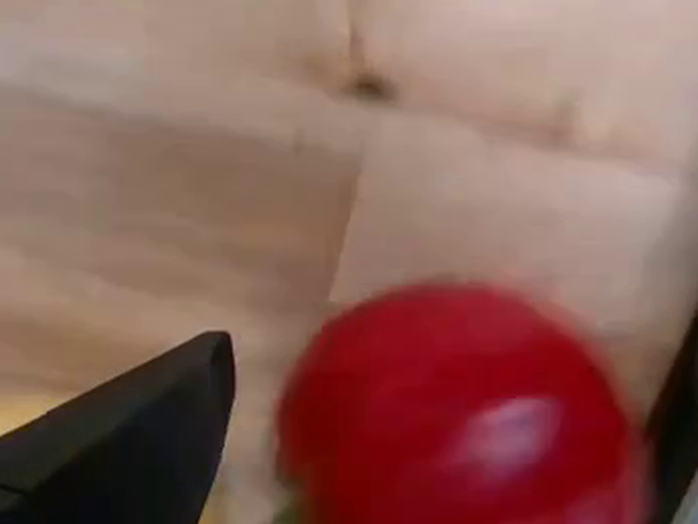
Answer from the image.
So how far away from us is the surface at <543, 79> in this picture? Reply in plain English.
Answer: Relative to the camera, the surface at <543, 79> sits at a depth of 5.2 inches.
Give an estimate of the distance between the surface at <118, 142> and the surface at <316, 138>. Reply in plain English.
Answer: The distance of the surface at <118, 142> from the surface at <316, 138> is about 1.5 inches.
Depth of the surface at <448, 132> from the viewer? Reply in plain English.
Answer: From the lens, the surface at <448, 132> is about 5.3 inches away.
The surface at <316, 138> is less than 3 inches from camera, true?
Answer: No
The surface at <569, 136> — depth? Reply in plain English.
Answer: Looking through the camera, the surface at <569, 136> is about 5.4 inches away.
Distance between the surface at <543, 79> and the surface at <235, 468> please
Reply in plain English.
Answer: Between the surface at <543, 79> and the surface at <235, 468>, the distance is 4.6 inches.
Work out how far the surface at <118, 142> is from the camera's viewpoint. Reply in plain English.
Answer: The distance between the lens and the surface at <118, 142> is 5.3 inches.
